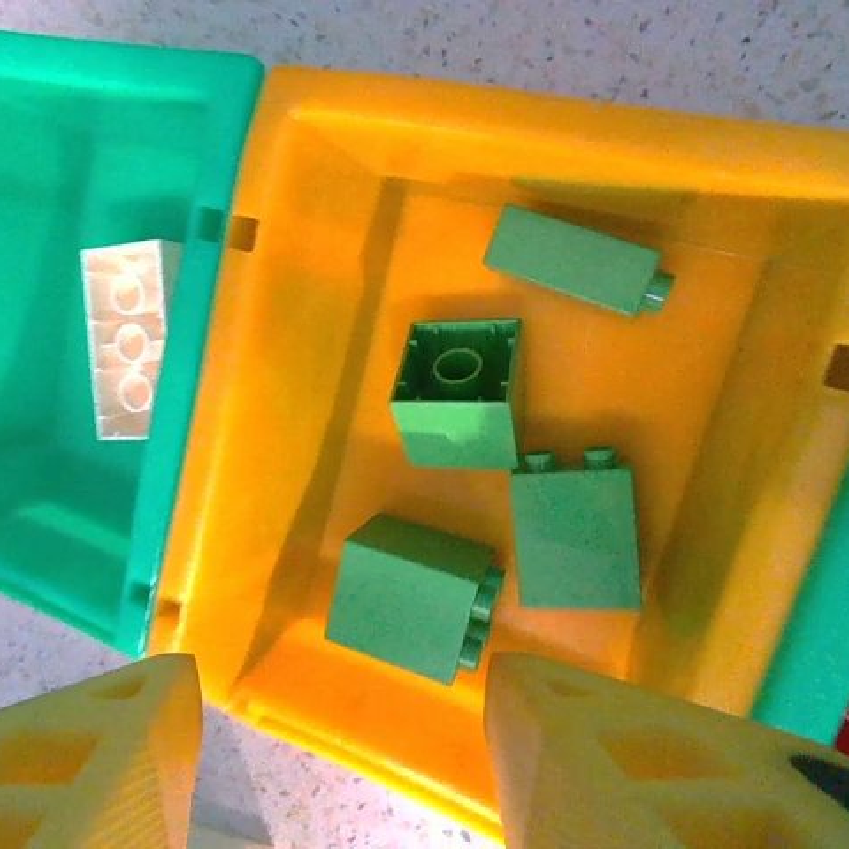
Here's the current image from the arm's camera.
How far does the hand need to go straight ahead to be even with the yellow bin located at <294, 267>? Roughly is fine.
Approximately 9 centimeters
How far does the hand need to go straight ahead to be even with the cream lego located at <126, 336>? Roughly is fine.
Approximately 15 centimeters
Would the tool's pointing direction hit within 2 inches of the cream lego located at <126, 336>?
No
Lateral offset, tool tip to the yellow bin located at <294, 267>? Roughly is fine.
Left: 1 centimeter
